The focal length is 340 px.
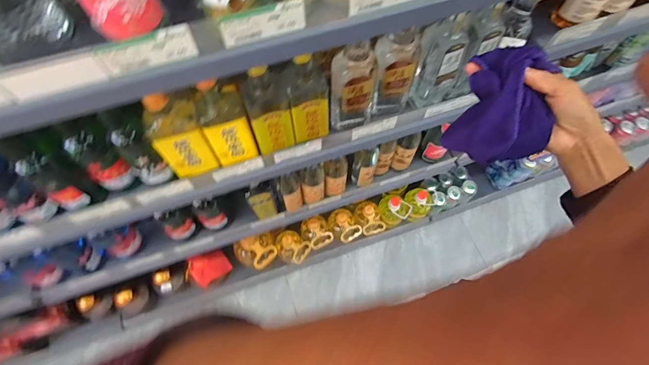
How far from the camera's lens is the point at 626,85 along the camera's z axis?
1.040 m

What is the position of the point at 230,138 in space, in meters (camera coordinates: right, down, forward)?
(-0.158, -0.075, 0.574)

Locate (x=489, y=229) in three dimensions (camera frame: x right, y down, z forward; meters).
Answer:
(0.742, 0.211, 1.524)

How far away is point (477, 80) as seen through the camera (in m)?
0.398

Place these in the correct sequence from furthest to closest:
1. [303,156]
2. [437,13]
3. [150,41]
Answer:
[303,156] → [437,13] → [150,41]

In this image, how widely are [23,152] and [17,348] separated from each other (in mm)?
905

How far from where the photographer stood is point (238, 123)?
0.552m

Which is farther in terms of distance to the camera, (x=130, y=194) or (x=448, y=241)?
(x=448, y=241)

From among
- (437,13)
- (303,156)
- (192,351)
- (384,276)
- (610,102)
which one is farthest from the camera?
(384,276)

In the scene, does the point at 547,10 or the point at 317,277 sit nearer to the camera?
the point at 547,10

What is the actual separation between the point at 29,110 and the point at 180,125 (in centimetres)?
17.9

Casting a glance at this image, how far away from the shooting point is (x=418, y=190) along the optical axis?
125.9 centimetres

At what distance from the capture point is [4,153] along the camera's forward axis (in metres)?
0.479

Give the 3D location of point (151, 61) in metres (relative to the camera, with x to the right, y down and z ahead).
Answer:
(-0.192, -0.134, 0.378)

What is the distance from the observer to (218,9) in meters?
0.357

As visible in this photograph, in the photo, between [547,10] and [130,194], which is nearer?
[130,194]

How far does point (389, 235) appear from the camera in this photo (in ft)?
4.645

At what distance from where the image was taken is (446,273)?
1457mm

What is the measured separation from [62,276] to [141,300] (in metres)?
0.336

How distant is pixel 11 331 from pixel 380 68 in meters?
1.213

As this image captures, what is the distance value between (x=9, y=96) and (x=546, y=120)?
1.891ft

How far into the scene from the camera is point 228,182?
2.153ft

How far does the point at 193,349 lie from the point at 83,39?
48.5 cm
